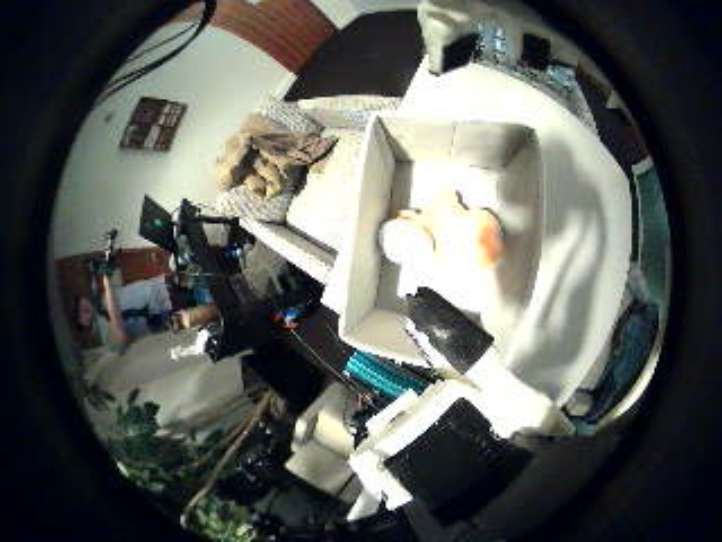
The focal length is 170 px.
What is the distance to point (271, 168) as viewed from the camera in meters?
0.66

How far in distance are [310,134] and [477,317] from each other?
3.462 feet

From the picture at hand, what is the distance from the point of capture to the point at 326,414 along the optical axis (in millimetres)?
907

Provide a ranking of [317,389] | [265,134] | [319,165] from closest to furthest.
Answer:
[265,134], [319,165], [317,389]

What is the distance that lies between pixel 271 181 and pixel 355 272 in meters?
0.71

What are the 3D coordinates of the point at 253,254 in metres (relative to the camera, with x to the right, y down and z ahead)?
(-0.758, -0.094, 1.124)

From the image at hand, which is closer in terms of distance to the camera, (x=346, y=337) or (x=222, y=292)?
(x=346, y=337)

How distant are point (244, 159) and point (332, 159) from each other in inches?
16.43

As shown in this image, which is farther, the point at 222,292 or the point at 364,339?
the point at 222,292

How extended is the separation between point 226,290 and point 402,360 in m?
0.78

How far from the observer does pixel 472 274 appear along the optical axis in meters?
0.29

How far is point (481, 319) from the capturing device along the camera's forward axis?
0.850 ft

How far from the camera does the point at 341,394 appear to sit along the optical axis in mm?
1127

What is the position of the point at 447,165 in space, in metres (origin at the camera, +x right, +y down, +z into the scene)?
(0.181, -0.203, 0.286)

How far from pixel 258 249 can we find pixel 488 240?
4.177 feet

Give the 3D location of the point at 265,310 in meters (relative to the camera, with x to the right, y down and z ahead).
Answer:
(-0.433, 0.204, 0.724)

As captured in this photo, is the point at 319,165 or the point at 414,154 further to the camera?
the point at 319,165

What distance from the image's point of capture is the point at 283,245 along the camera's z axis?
72.8cm

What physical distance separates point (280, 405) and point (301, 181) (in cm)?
155.8

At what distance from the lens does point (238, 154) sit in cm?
52.4

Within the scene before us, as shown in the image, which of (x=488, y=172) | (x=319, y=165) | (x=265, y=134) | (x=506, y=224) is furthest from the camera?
(x=319, y=165)

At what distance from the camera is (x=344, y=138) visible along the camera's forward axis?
2.406 feet

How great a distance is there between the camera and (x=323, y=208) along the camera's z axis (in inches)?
31.65
